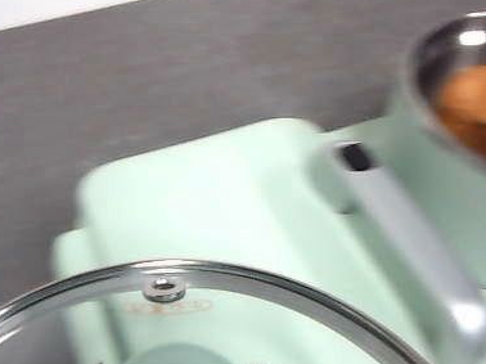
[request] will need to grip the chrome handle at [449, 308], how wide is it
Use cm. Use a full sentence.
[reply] The breadth of the chrome handle at [449, 308] is about 3.4 cm.
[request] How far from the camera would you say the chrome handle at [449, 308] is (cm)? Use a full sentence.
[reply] The depth of the chrome handle at [449, 308] is 26.5 cm.
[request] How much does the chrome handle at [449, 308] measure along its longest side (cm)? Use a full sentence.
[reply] Tip to tip, the chrome handle at [449, 308] measures about 13.2 cm.
